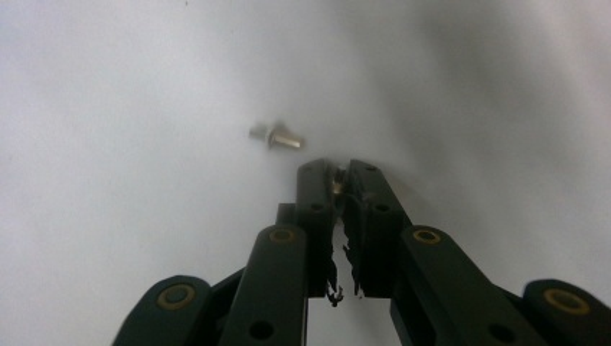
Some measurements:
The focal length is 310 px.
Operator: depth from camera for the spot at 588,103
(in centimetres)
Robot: From the viewpoint of this photo, the spot at 588,103 is 10.6 centimetres away.
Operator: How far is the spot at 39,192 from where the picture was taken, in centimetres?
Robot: The spot at 39,192 appears at a camera distance of 11.0 centimetres.
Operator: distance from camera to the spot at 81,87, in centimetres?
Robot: Looking through the camera, the spot at 81,87 is about 10.2 centimetres away.
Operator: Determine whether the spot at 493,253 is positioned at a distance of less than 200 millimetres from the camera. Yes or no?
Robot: yes
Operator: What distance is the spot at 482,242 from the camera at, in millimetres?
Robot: From the viewpoint of this photo, the spot at 482,242 is 117 millimetres away.
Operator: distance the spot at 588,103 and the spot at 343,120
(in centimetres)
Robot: Going straight from the spot at 588,103 to the spot at 343,120 covers 8.4 centimetres.
